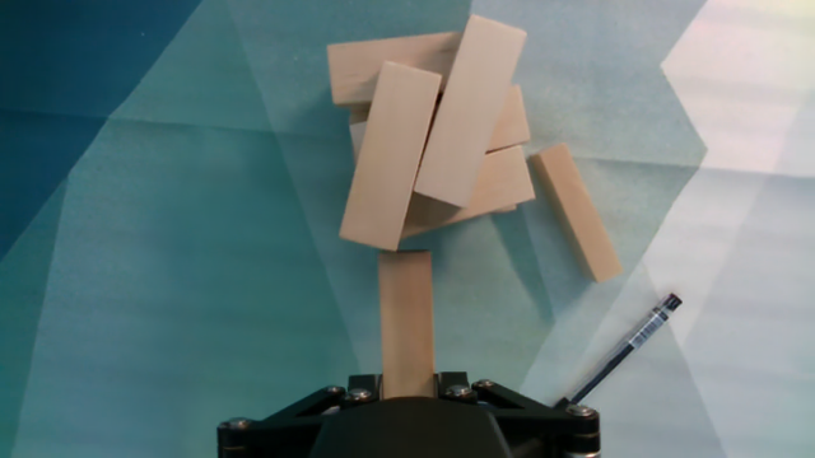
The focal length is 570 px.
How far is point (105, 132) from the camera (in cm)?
32.1
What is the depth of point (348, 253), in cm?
32.7
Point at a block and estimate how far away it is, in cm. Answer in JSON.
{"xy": [553, 163], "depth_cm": 30.0}
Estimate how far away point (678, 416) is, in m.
0.33
